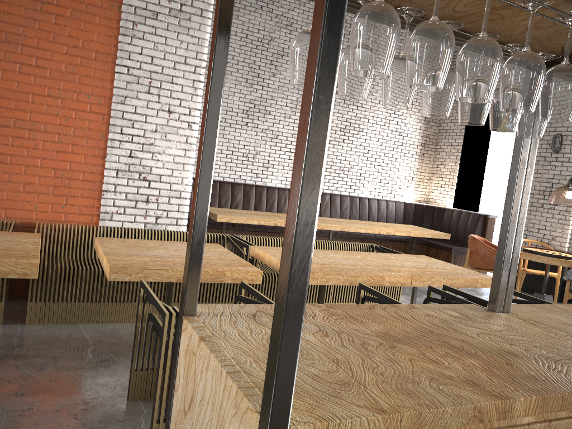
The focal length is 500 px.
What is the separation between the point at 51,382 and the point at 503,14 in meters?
3.06

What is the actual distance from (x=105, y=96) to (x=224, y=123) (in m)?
4.23

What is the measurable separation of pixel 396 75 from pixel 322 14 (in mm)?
645

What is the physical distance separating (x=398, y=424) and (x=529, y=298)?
3522 mm

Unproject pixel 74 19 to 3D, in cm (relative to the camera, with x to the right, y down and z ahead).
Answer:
(-187, -163, 438)

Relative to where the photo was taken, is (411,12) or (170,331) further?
(170,331)

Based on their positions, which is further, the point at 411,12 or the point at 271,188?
the point at 271,188

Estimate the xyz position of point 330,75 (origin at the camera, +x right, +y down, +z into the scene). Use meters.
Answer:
(0.07, -0.20, 0.78)

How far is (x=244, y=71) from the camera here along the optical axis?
28.8 ft

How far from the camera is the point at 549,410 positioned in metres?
1.12

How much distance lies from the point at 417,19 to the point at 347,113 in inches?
332

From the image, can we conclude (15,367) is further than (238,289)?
No

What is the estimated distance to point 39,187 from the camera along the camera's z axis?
4.42 meters

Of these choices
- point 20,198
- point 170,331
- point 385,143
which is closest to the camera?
point 170,331

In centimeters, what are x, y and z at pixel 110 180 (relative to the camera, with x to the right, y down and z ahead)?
(-164, -23, 464)

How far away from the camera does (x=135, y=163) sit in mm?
4720

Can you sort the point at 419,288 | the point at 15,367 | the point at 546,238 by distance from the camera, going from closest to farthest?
the point at 15,367 < the point at 419,288 < the point at 546,238

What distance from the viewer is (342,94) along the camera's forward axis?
4.34 ft

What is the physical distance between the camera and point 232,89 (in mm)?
8717

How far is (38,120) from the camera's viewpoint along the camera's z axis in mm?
4352

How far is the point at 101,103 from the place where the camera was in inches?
179

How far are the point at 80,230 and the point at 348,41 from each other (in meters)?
6.90

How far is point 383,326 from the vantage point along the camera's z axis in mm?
1471
